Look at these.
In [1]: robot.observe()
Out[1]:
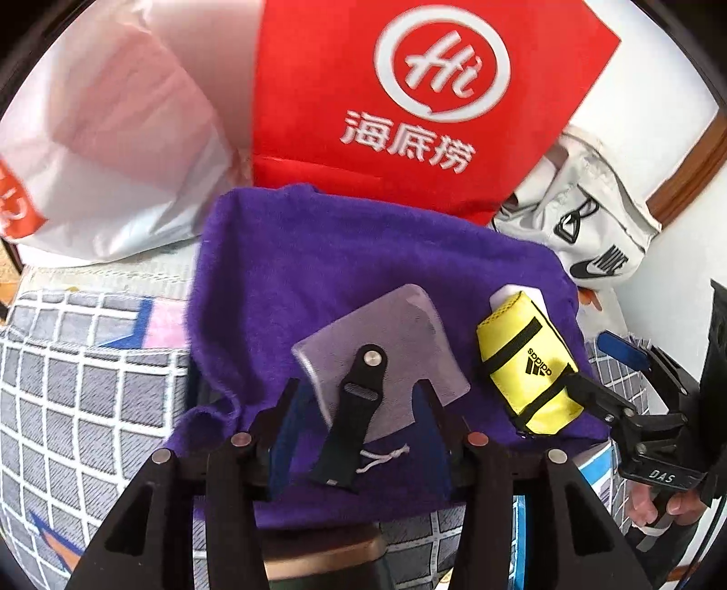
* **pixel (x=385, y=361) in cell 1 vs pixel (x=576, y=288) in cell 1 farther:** Pixel (x=576, y=288) in cell 1.
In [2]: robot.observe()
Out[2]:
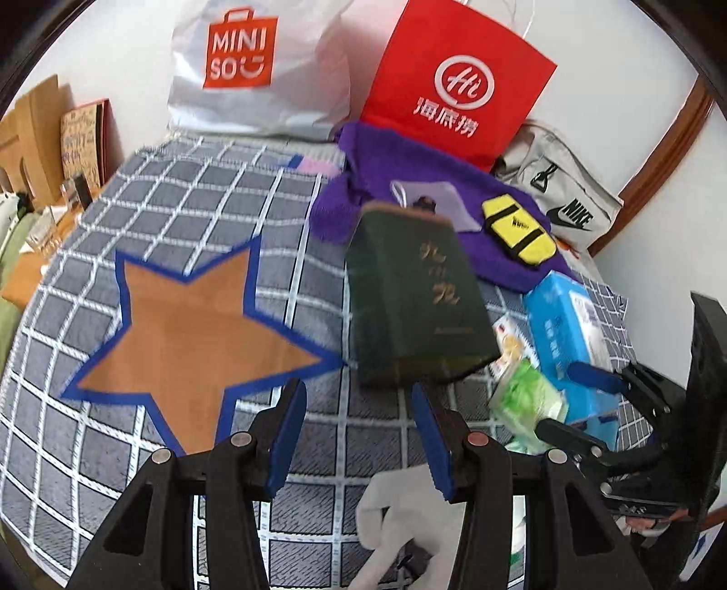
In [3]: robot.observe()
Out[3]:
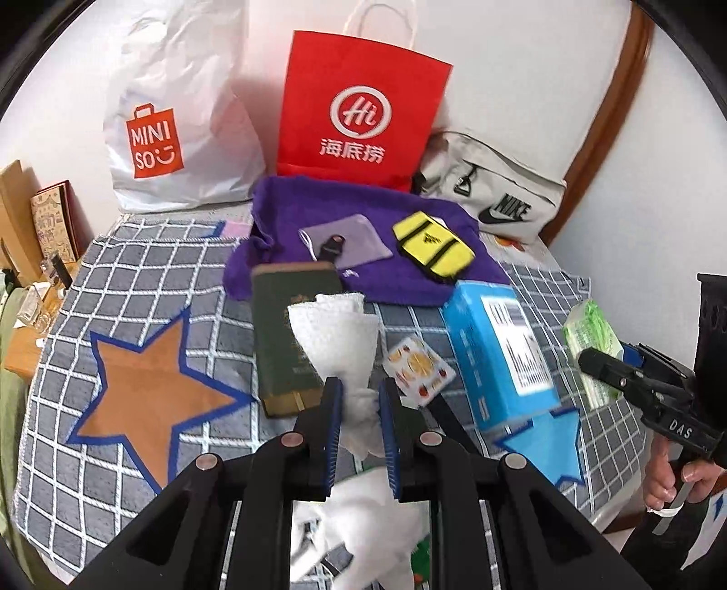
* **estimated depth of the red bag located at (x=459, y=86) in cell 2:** 0.267 m.
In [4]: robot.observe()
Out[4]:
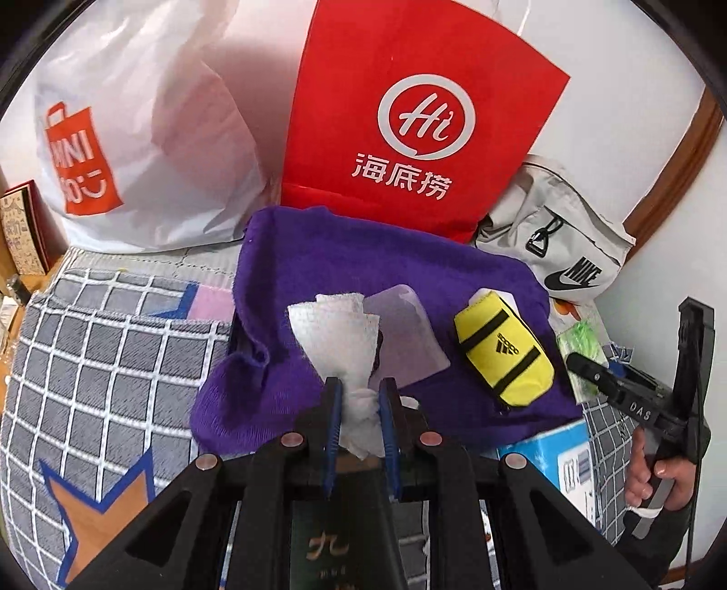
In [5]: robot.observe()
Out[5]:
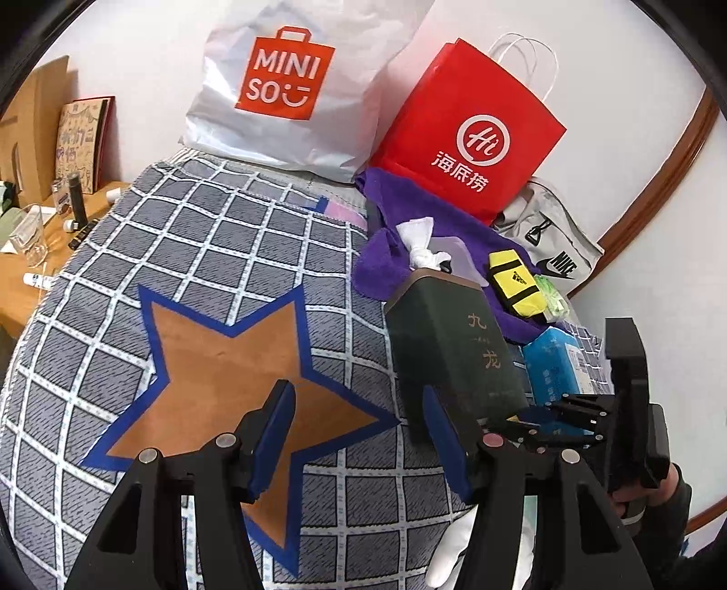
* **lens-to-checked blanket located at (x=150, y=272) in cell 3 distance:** 0.266 m.
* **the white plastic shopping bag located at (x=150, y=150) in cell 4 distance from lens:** 0.115 m.
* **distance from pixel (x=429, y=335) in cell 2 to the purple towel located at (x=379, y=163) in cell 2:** 0.281 m.
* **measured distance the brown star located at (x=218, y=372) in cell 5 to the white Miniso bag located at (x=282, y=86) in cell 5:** 0.267 m.
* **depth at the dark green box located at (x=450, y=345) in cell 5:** 0.173 m.
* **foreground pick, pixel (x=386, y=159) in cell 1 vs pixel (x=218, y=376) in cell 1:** Pixel (x=218, y=376) in cell 1.
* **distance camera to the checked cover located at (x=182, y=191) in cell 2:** 0.215 m.
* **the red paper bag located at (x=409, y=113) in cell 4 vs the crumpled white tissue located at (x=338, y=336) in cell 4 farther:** The red paper bag.
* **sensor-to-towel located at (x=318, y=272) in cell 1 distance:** 0.200 m.
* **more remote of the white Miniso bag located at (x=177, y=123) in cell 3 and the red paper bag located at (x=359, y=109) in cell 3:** The red paper bag.
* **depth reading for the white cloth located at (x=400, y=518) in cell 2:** 0.142 m.
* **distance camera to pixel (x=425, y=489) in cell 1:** 0.149 m.
